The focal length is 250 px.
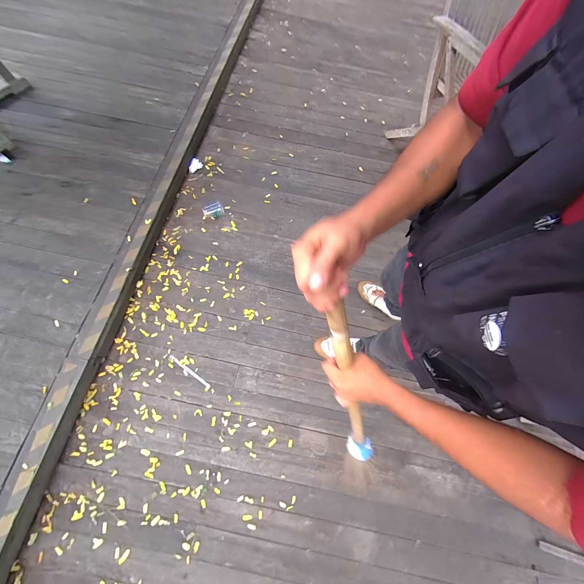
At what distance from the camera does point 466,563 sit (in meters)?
0.995

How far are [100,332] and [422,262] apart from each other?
1271 millimetres

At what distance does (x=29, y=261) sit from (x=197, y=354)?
90.8cm

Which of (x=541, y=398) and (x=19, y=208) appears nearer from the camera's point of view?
(x=541, y=398)

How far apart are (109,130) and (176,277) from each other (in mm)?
983

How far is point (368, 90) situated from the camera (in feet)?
5.791

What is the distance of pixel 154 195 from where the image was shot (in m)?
1.311

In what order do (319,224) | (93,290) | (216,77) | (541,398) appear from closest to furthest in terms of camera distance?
(541,398) → (319,224) → (93,290) → (216,77)

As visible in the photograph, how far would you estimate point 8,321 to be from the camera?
112.1 centimetres

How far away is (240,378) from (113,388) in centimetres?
56.8

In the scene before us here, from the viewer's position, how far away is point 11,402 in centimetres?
102.1

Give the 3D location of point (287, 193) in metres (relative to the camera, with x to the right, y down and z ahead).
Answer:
(-0.027, -0.576, 1.493)

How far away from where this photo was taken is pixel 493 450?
0.300 m

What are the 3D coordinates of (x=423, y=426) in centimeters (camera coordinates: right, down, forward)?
(18.5, 18.9, 35.8)

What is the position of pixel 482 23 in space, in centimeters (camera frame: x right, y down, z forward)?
(100.4, -141.5, 134.5)

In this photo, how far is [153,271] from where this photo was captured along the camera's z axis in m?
1.328

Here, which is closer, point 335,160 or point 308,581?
point 308,581

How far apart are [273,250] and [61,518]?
1427 mm

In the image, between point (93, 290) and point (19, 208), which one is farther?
point (19, 208)

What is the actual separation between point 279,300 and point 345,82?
1656mm

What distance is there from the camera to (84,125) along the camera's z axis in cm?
147.2

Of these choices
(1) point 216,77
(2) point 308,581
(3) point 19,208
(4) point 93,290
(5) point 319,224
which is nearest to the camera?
(5) point 319,224

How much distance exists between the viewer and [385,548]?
0.992 metres
